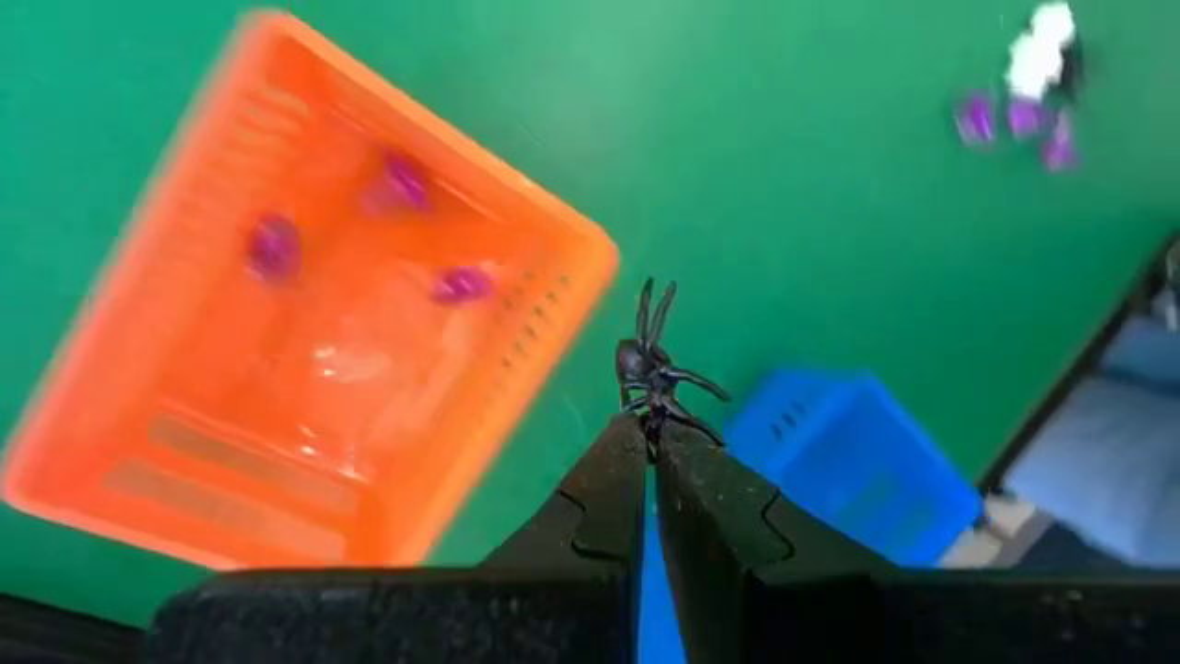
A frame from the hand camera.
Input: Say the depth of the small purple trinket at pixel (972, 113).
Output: ~272mm
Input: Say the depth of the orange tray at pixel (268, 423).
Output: ~229mm
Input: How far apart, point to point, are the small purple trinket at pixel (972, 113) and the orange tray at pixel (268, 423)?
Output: ~332mm
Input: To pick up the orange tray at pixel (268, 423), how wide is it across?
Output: ~116mm
